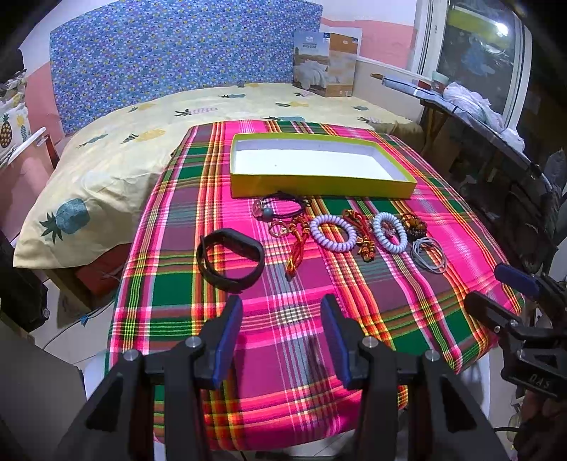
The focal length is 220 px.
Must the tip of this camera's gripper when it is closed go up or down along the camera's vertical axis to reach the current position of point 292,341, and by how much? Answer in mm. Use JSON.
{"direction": "down", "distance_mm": 39}

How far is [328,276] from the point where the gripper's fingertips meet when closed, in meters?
0.08

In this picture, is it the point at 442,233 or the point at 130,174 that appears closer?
the point at 442,233

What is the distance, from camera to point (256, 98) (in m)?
1.02

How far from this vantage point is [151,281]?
17.3cm

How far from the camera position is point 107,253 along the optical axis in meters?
0.53

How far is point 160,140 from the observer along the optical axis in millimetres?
556

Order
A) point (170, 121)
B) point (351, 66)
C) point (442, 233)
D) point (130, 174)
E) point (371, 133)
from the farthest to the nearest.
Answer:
point (351, 66) → point (170, 121) → point (371, 133) → point (130, 174) → point (442, 233)

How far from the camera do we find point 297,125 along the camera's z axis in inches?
18.96

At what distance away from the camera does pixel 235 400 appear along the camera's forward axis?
119 mm

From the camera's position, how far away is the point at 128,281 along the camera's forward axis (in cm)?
16.8

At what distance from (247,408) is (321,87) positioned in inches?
66.12

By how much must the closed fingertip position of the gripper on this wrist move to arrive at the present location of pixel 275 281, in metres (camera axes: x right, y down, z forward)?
(-0.004, -0.001, 0.060)

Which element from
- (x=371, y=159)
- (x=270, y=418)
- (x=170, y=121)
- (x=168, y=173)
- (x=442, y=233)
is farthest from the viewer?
(x=170, y=121)

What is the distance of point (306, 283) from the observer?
0.19 m

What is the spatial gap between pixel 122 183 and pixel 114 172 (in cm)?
5.0

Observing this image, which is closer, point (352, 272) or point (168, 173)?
point (352, 272)

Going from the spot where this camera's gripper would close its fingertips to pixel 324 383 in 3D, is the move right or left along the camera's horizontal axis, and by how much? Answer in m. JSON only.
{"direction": "right", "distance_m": 0.032}

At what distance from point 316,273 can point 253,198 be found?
0.418ft

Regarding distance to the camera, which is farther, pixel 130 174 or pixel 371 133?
pixel 371 133

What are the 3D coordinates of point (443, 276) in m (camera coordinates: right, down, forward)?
(0.195, 0.039, 0.205)

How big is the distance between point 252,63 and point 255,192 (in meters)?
1.52

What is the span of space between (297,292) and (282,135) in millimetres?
288

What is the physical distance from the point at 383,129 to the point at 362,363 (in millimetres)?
1101

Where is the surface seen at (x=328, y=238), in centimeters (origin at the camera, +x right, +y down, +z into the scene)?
(5.2, -0.5, 23.1)

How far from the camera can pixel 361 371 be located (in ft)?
0.21

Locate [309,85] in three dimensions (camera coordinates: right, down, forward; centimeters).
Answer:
(21.7, -117.3, 130.5)
